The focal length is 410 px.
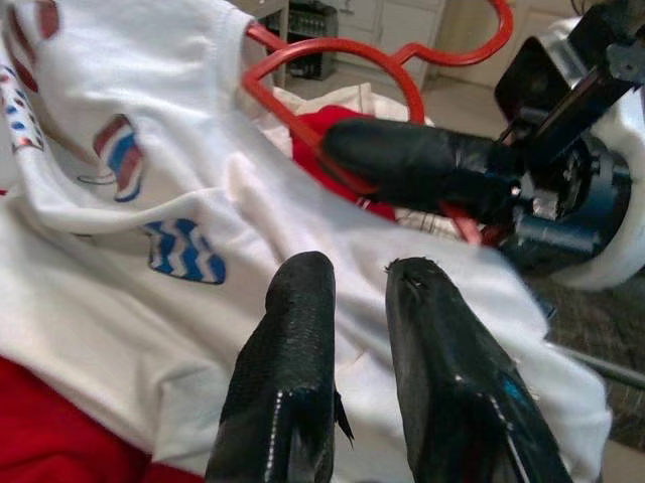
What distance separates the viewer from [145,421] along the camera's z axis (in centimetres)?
16.9

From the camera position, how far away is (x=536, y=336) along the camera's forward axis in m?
0.165

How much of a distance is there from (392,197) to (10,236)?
0.188 meters

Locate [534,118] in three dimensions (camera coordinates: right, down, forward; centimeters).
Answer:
(8.6, -5.0, 16.4)

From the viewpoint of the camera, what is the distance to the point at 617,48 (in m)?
0.134

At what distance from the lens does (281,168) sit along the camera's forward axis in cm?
18.1

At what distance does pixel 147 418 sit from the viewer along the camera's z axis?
0.169 m

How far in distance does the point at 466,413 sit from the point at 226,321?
13.7 centimetres

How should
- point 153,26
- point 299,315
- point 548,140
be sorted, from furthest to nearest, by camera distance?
point 153,26
point 548,140
point 299,315

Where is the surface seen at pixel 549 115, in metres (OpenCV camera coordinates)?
(0.081, -0.045, 0.145)

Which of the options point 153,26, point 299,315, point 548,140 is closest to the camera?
point 299,315

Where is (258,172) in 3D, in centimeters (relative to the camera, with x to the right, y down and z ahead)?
(-2.9, -3.0, 17.9)

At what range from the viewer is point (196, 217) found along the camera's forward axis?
0.553 feet

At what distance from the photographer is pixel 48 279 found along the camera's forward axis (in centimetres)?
19.7

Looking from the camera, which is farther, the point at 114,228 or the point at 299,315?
the point at 114,228

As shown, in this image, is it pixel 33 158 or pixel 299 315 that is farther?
pixel 33 158

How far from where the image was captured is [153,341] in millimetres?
186

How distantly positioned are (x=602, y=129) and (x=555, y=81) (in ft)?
0.100

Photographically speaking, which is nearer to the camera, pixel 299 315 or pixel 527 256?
pixel 299 315

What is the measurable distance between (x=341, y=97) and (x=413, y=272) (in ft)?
1.008

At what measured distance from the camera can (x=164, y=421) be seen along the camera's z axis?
168mm
